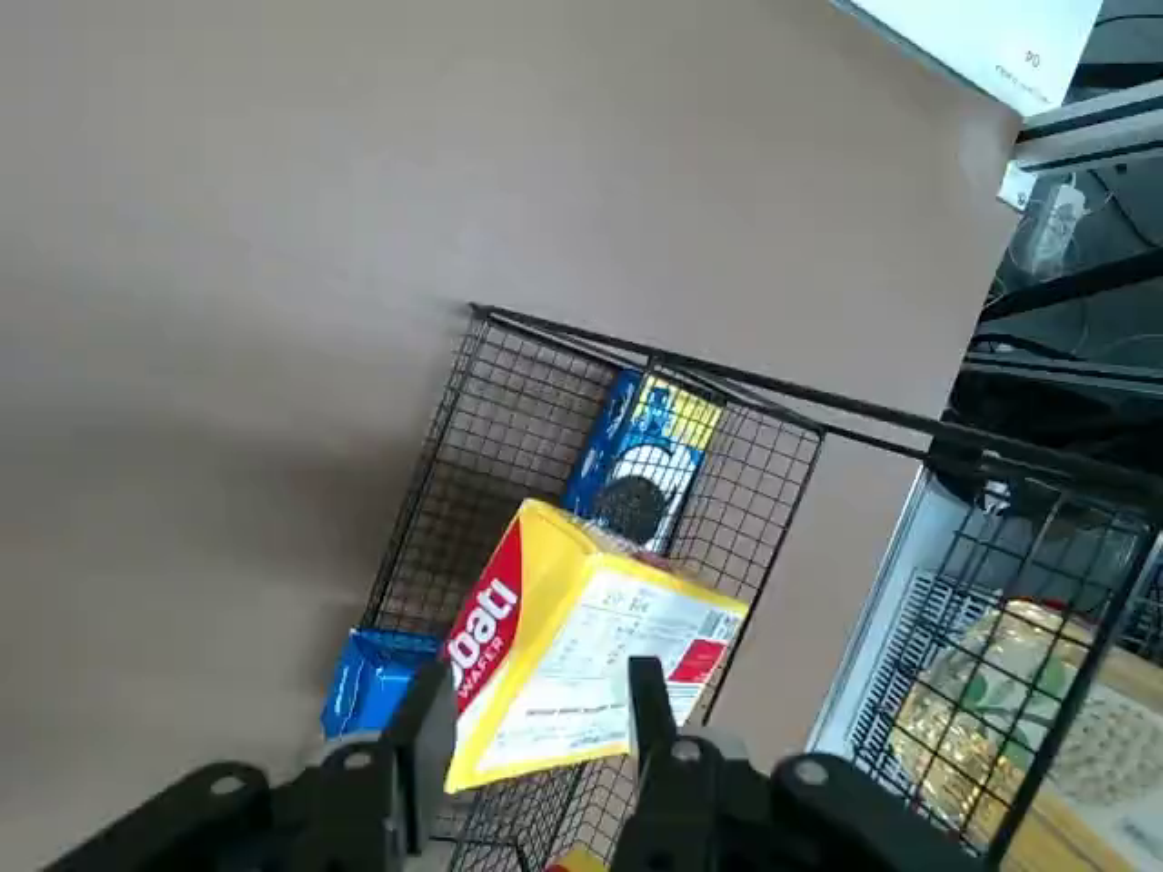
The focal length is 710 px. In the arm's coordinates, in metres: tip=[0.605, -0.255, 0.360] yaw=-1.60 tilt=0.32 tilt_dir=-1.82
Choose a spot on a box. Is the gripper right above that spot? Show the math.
Box: pixel (644, 453)
Spot straight below the gripper: (415, 430)
Offset right in the image ≈ 0.141 m
Offset up in the image ≈ -0.013 m
Image right, in the arm's axes = (cos(yaw), sin(yaw)) = (cos(-1.60), sin(-1.60)) = (-0.029, -1.000)
Image up, in the arm's axes = (-sin(yaw), cos(yaw)) = (1.000, -0.029)
Move = offset right × image right + offset up × image up = 0.141 × (-0.029, -1.000) + (-0.013) × (1.000, -0.029) = (-0.017, -0.141) m
Target = tip + move = (0.605, -0.255) + (-0.017, -0.141) = (0.588, -0.396) m
Length of the move = √((-0.017)² + (-0.141)²) = 0.142 m
Lined up (within 0.02 m)? 0.142 ≥ 0.02, so no
